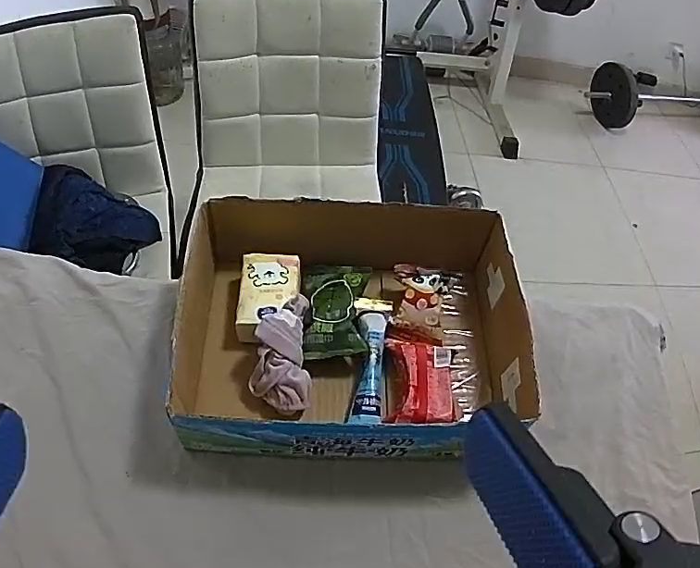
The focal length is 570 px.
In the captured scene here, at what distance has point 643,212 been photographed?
1.91 meters

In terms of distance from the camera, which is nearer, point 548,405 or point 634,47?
point 548,405

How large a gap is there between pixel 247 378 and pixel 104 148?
715mm

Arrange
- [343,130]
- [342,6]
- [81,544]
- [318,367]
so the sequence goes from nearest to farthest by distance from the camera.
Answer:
[81,544], [318,367], [342,6], [343,130]

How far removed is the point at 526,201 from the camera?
6.101ft

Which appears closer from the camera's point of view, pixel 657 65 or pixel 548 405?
pixel 548 405

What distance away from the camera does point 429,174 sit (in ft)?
5.44

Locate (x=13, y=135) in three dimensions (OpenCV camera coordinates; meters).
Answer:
(-0.660, -0.293, 0.954)

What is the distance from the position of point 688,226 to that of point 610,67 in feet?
2.38

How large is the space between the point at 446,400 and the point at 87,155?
2.898ft

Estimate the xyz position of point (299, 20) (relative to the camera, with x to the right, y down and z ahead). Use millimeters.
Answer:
(-84, -507, 1011)

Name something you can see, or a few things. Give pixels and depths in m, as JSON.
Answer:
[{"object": "blue tube", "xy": [369, 365], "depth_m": 0.564}, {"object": "red packet", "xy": [415, 377], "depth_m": 0.553}, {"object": "cardboard box", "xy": [352, 443], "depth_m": 0.491}, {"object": "yellow tissue pack", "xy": [264, 298], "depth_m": 0.576}, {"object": "cartoon snack bag", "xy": [422, 295], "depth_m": 0.600}, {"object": "green packet", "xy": [334, 323], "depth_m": 0.578}]

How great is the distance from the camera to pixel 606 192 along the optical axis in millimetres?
1944

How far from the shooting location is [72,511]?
46.4 centimetres

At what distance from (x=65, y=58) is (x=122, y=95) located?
0.448ft

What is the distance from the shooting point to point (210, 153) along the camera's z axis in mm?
1176

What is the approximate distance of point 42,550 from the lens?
43.4 centimetres

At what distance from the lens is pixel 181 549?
0.46 meters
